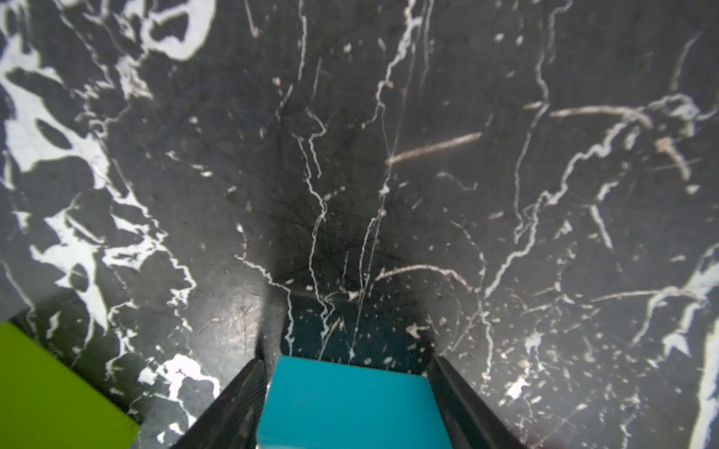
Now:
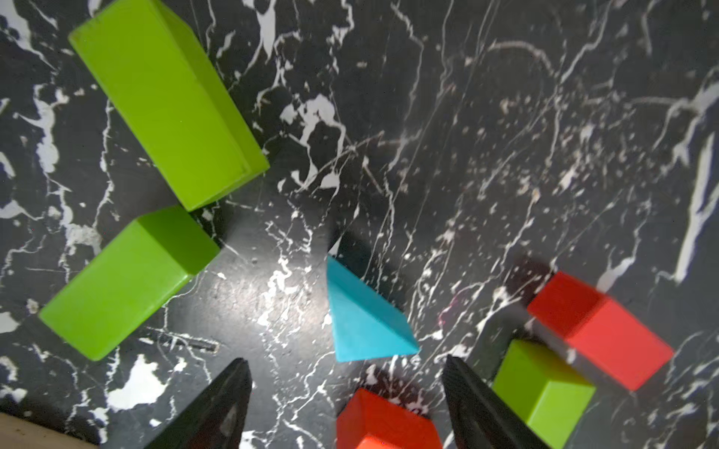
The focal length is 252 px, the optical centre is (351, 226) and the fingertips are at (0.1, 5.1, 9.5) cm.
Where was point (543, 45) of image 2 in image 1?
[450, 264]
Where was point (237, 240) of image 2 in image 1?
out of view
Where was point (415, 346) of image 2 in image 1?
out of view
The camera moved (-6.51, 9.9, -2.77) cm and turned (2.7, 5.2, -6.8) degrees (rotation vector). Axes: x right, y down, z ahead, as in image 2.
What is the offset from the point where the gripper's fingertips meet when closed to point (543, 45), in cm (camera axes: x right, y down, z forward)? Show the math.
Same point in image 1: (450, 264)
Lens distortion: small
Corrected for the turn = (450, 264) rotated by (-2.7, -5.2, 6.8) degrees = (420, 285)
Shift in y = 285 - 45 = 240 px
Pixels from centre = 285 - 226 = 59 px
Depth = (focal length · move down - pixels from centre · move ahead) / shift = (252 · 9.9 - 59 · (-2.77)) / 240 = (2494.8 - (-163.43)) / 240 = 2658.23 / 240 = 11.1 cm
Right of the camera ≈ 8.5 cm
Down from the camera ≈ -7.5 cm
From the fingertips = (right, down, depth) - fingertips = (8.5, -7.5, 11.1) - (0.1, 5.1, 9.5) = (8.4, -12.6, 1.6) cm
Is that point where the fingertips would close? no
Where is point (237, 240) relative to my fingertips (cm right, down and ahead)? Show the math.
Same point in image 1: out of view, so can't triangulate
Depth ≈ 13.1 cm
Right of the camera = (x - centre x) · depth / focal length = (237 - 351) · 13.1 / 252 = -5.9 cm
Down from the camera = (y - centre y) · depth / focal length = (240 - 226) · 13.1 / 252 = 0.7 cm
From the fingertips = (right, down, depth) - fingertips = (-5.9, 0.7, 13.1) - (0.1, 5.1, 9.5) = (-6.0, -4.4, 3.6) cm
Is that point where the fingertips would close? no
